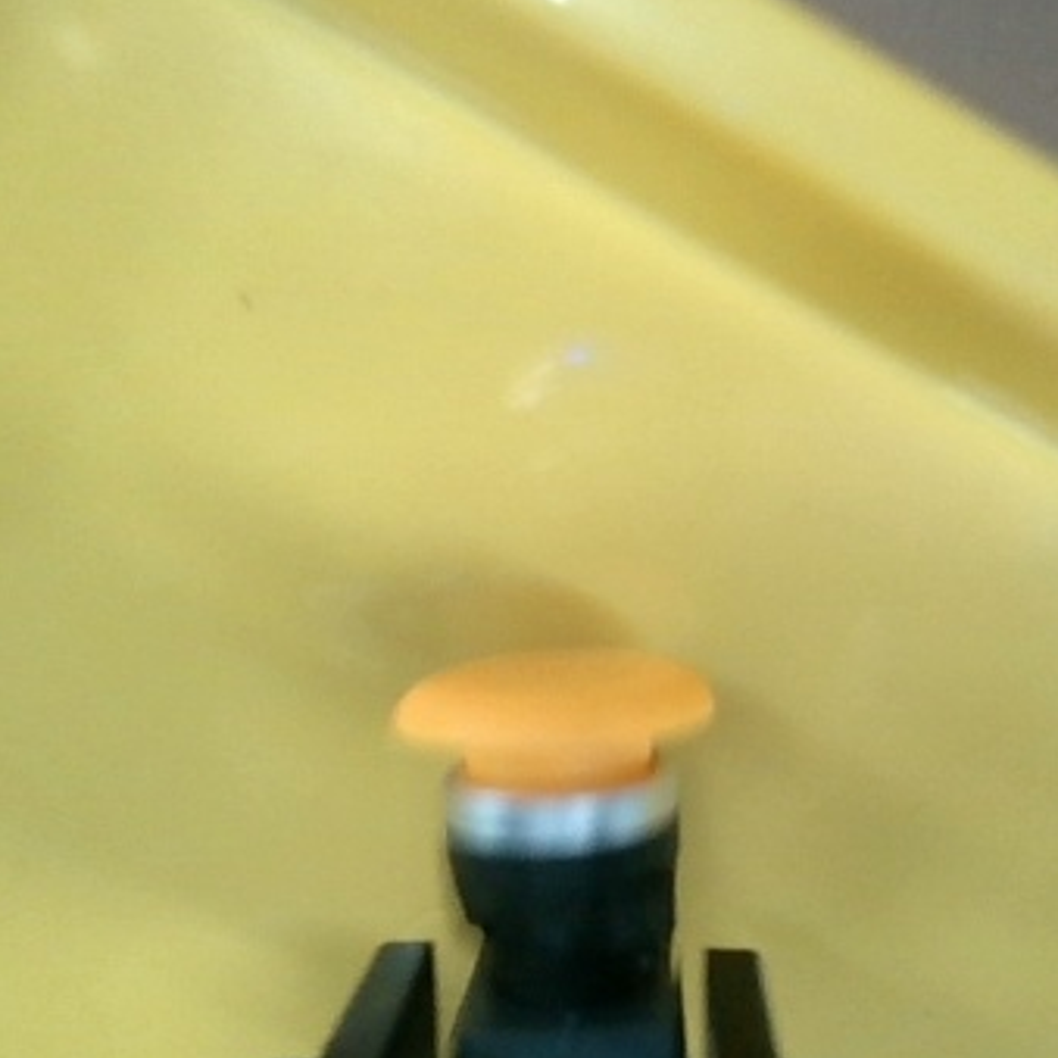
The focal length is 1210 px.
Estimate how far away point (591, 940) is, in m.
0.150
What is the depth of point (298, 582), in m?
0.174
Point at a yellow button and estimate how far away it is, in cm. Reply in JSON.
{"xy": [578, 716], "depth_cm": 15.2}
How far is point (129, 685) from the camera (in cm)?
17.6
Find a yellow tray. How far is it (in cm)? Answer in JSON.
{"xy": [248, 276], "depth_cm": 16.5}
